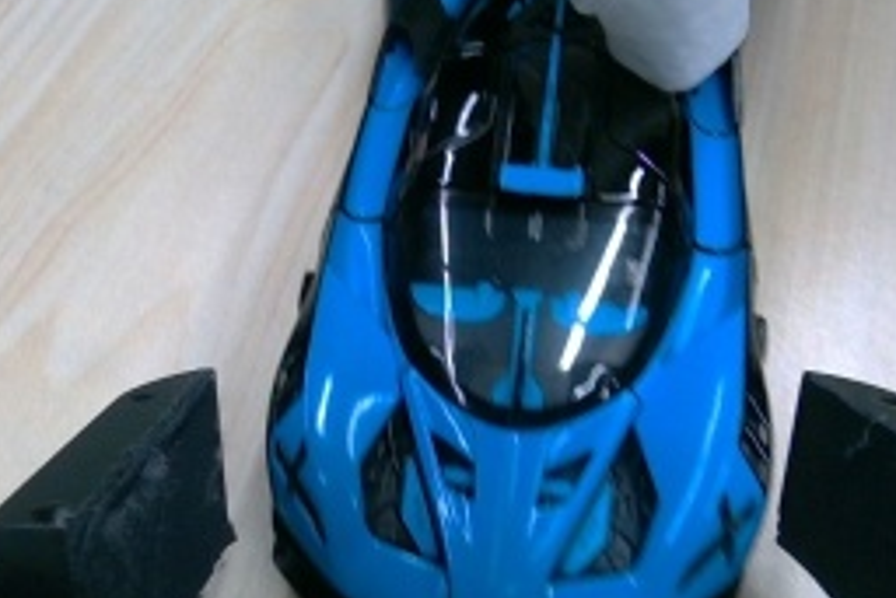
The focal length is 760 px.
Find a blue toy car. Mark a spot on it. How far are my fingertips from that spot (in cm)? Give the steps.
Where the fingertips would meet: at (502, 414), depth: about 11.4 cm
Blue toy car: at (523, 428), depth: about 8.8 cm
Ahead = object depth - fingertip depth = 8.8 - 11.4 = -2.6 cm
Right of the fingertips: about 0.0 cm
Down from the fingertips: about 0.0 cm
Total distance = sqrt(ahead^2 + right^2 + down^2) = sqrt((-2.6)^2 + 0.0^2 + 0.0^2) = 2.6 cm
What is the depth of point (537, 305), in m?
0.093
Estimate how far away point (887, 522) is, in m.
0.076
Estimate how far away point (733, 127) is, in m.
0.102
